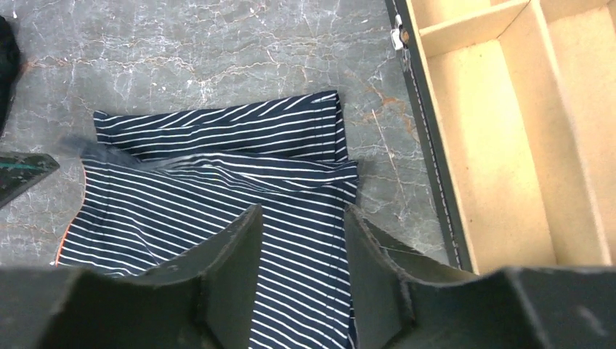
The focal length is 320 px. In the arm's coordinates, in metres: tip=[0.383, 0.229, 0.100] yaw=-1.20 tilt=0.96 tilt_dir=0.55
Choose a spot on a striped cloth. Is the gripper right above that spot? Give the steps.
Striped cloth: pixel (257, 153)
Going straight down, the gripper lands at: (331, 204)
Gap right in the image ~ -0.059 m
Gap up in the image ~ 0.040 m
Image right, in the arm's axes = (cos(yaw), sin(yaw)) = (cos(-1.20), sin(-1.20)) = (0.362, -0.932)
Image up, in the arm's axes = (-sin(yaw), cos(yaw)) = (0.932, 0.362)
Move = gap right * image right + gap up * image up = -0.059 * (0.362, -0.932) + 0.040 * (0.932, 0.362) = (0.016, 0.069) m
New position = tip + move = (0.383, 0.229) + (0.016, 0.069) = (0.399, 0.298) m
Length of the move = sqrt(0.016**2 + 0.069**2) = 0.071 m
Lined up (within 0.02 m)? 0.071 >= 0.02, so no
